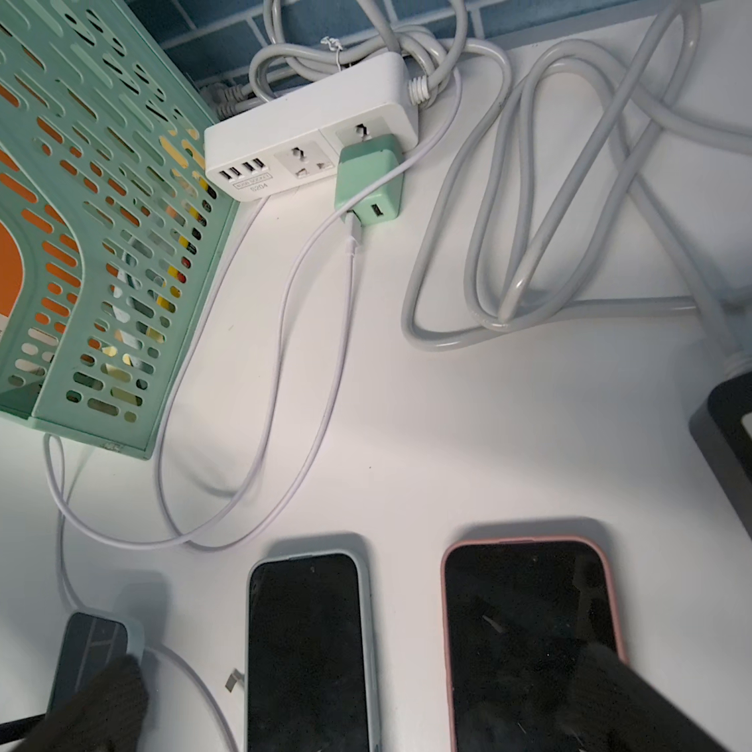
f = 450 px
Tell the distance of the fingers tips to the pink-cased phone. In m, please.
~0.138 m.
Does the end effector have to travel left to line up with the power strip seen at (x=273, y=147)? Write 1 for yes and 0 for no.
1
Along the direction of approach, how far does the power strip lie ahead of the tips? In m, please.
~0.297 m.
